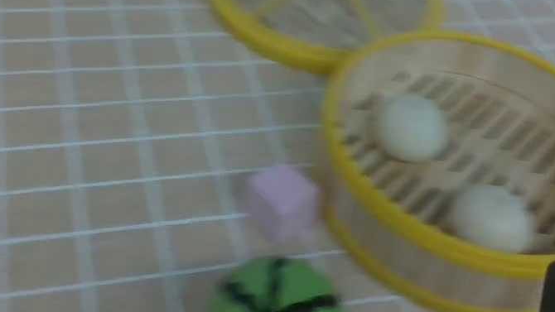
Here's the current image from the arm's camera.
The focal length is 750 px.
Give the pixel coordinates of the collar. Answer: I can't find the collar in this picture.
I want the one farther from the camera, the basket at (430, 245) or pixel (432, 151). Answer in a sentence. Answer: That's pixel (432, 151).
